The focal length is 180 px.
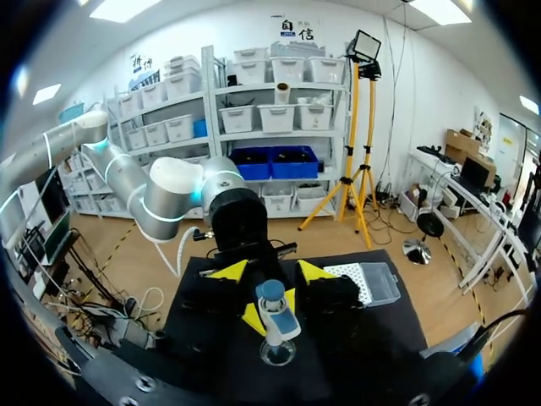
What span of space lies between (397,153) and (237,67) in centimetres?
220.1

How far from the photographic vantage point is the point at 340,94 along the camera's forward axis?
1480 mm

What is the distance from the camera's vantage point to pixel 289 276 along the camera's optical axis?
19.02 inches

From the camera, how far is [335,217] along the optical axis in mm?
1869

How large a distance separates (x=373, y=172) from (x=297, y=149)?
1.077 metres

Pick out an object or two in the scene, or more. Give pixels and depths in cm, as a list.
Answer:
- plunger [272,294]: 12.0 cm

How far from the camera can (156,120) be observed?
172.3 centimetres

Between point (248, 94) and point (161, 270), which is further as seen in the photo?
point (248, 94)

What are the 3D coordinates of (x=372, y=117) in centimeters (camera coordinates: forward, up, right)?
(137.0, 76.3, 92.5)

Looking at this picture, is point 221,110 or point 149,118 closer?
point 221,110

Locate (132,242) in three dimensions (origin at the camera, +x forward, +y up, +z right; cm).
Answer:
(160.7, -53.4, -171.7)

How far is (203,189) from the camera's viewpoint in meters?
0.312

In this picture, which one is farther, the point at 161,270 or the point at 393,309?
the point at 161,270

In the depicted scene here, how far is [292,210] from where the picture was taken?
1.864m

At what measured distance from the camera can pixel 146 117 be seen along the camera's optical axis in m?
1.695

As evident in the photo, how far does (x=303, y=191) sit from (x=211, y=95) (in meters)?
1.322

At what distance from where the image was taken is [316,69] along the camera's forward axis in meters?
1.137

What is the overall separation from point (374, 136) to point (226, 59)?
1941 millimetres
